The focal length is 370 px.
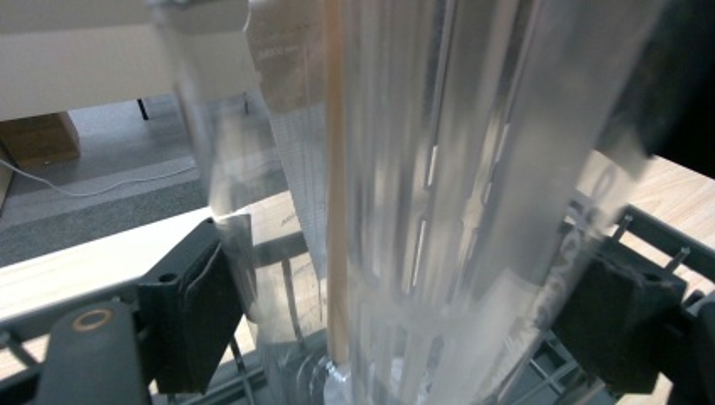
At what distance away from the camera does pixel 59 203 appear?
1.266 metres

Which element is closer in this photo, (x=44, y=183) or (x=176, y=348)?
(x=176, y=348)

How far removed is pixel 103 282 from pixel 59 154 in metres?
1.615

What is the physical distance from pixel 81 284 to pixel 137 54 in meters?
1.170

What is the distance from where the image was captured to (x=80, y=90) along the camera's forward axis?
1149mm

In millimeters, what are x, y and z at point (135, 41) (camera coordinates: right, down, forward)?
(-690, -502, 1129)

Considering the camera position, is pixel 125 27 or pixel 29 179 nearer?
pixel 125 27

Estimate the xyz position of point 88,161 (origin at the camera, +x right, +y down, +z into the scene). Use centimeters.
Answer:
(-109.3, -16.9, 147.4)

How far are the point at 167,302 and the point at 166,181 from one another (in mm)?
1494

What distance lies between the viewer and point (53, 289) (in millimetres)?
238

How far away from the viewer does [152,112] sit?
72.63 inches

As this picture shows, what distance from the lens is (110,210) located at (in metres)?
1.251

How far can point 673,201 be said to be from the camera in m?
0.318

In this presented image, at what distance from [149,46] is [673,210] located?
53.30 inches

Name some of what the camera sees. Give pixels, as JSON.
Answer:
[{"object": "thin wooden stick", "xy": [336, 210]}, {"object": "container", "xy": [439, 194]}]

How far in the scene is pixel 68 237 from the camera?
114.9cm

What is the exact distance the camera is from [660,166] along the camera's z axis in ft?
1.183
